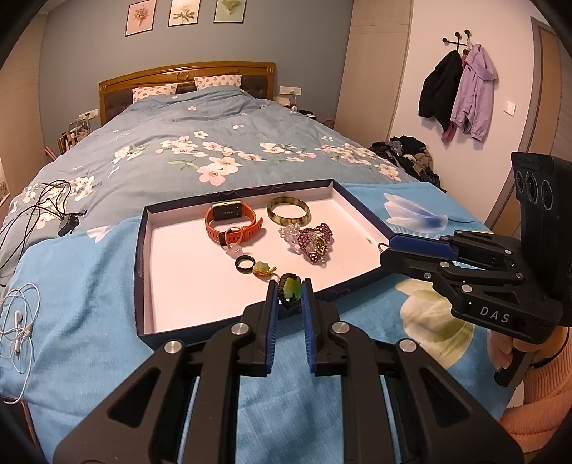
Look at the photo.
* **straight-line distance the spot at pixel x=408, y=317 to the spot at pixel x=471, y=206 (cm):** 157.8
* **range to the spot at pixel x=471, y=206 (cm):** 119.0
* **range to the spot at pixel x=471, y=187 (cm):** 115.7
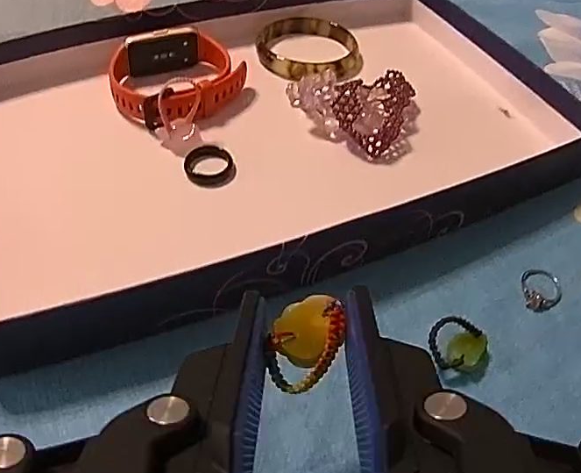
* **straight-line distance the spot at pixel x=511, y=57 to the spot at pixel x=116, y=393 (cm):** 26.9
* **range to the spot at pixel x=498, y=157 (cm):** 26.3
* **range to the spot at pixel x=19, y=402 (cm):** 16.5
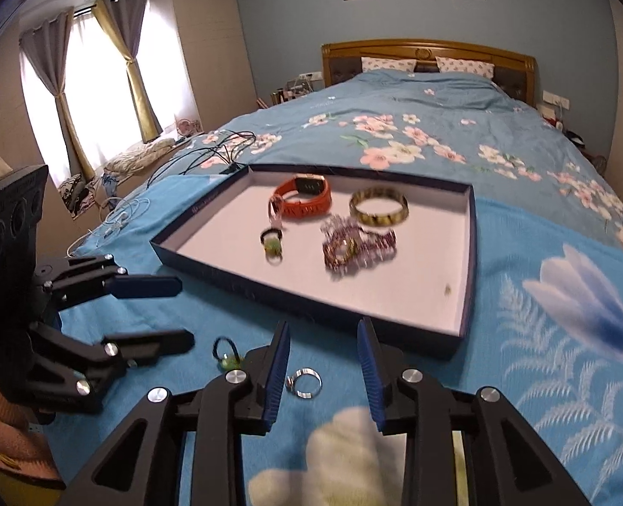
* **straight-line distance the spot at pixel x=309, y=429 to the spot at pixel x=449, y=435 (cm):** 10.2
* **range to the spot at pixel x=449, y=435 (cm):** 4.7
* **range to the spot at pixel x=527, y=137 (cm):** 68.2
